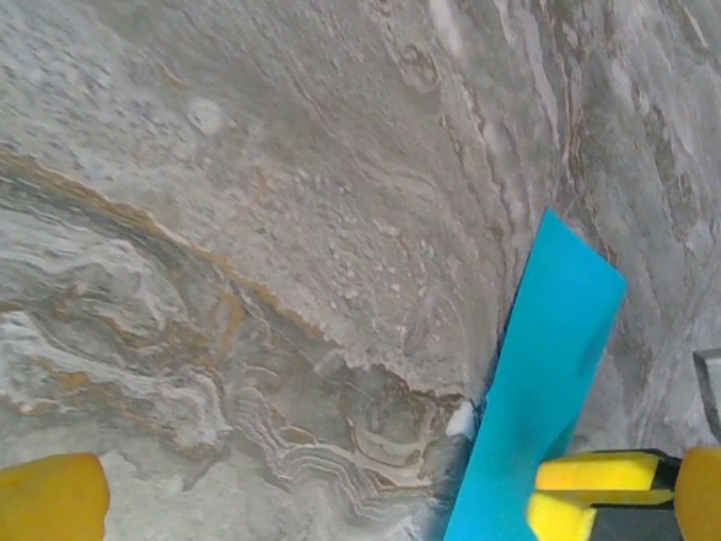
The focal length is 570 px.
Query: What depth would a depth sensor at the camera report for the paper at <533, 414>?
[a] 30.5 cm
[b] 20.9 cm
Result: a
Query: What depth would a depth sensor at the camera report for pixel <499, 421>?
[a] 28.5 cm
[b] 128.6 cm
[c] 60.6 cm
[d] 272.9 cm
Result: a
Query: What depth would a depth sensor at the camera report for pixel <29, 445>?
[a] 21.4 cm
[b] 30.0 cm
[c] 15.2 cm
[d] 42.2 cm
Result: c
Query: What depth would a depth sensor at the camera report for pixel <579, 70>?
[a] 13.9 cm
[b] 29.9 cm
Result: b
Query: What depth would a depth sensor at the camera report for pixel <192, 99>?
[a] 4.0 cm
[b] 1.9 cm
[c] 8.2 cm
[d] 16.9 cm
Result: d
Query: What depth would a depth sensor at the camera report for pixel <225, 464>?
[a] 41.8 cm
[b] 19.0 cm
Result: b
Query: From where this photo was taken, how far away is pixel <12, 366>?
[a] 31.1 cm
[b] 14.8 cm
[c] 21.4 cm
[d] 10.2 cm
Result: b
